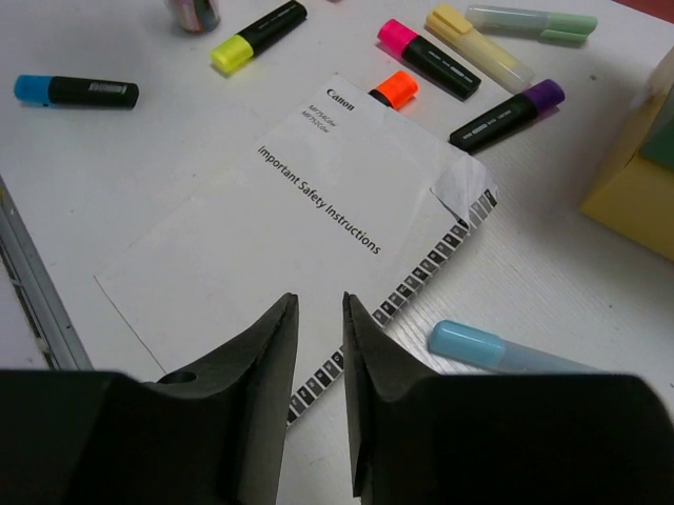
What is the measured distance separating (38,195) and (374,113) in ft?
0.941

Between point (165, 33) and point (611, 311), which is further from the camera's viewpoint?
point (165, 33)

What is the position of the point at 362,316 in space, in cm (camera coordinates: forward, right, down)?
(12.3, 0.8, 1.7)

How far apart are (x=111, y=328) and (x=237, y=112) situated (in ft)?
0.685

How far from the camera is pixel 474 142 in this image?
337 millimetres

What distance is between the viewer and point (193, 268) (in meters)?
0.305

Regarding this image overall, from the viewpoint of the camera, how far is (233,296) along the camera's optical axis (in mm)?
294

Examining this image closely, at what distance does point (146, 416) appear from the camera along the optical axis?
0.140ft

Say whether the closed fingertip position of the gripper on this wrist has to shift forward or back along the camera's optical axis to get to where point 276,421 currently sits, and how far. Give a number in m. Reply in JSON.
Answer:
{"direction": "back", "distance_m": 0.040}

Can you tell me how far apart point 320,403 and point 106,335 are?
0.161 metres

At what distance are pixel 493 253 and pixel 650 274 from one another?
0.379 ft

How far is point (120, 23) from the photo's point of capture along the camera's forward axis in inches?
16.25

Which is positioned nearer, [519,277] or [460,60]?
[519,277]

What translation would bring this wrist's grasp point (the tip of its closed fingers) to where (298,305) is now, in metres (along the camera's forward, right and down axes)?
(0.125, -0.019, 0.015)

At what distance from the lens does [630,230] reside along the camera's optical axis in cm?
30.1

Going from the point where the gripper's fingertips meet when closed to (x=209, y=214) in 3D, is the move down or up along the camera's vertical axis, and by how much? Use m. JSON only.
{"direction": "up", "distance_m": 0.051}

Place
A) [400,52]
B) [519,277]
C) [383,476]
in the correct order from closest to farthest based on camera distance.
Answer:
[383,476] → [519,277] → [400,52]

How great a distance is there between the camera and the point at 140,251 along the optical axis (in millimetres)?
314

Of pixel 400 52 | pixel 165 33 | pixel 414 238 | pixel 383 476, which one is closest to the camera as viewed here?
pixel 383 476

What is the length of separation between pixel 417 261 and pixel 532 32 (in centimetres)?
27.8

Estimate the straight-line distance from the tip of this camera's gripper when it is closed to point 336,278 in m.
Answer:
0.138

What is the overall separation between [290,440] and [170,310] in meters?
0.123

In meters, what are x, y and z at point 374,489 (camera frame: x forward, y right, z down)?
(0.075, 0.007, 0.043)

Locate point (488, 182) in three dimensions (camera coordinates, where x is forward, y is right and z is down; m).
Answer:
(0.288, 0.106, -0.053)

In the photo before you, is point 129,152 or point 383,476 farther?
point 129,152

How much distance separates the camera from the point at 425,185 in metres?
0.296

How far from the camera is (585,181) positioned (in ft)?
1.093
